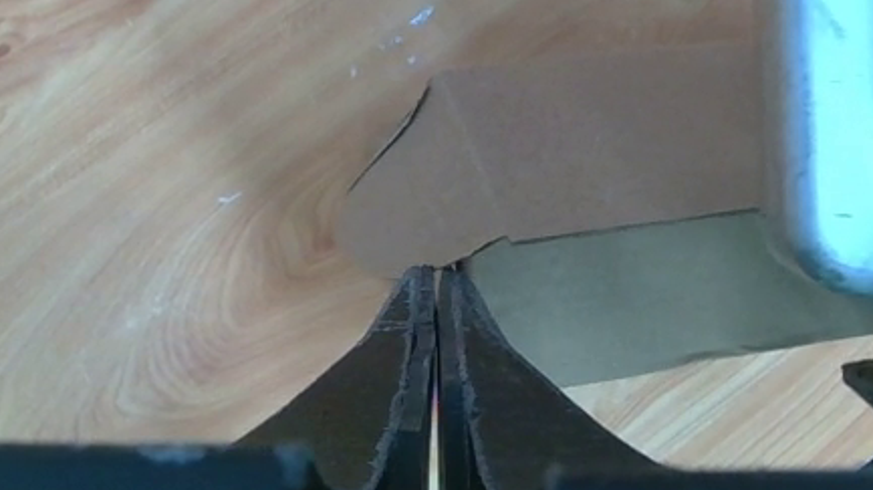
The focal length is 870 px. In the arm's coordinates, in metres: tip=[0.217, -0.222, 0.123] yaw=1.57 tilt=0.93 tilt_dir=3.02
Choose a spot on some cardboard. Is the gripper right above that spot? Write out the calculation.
Cardboard: at (638, 249)
Going straight down, the gripper lands at: (372, 254)
Offset right in the picture ≈ 0.048 m
Offset up in the picture ≈ 0.006 m
Picture right, in the arm's axes = (cos(yaw), sin(yaw)) = (cos(1.57), sin(1.57)) = (0.001, 1.000)
Picture up, in the arm's axes = (-sin(yaw), cos(yaw)) = (-1.000, 0.001)
Move = offset right × picture right + offset up × picture up = 0.048 × (0.001, 1.000) + 0.006 × (-1.000, 0.001) = (-0.006, 0.048) m
Goal = tip + move = (0.217, -0.222) + (-0.006, 0.048) = (0.211, -0.174) m
Length of the move = √((-0.006)² + 0.048²) = 0.048 m
Lined up (within 0.02 m)? 0.048 ≥ 0.02, so no
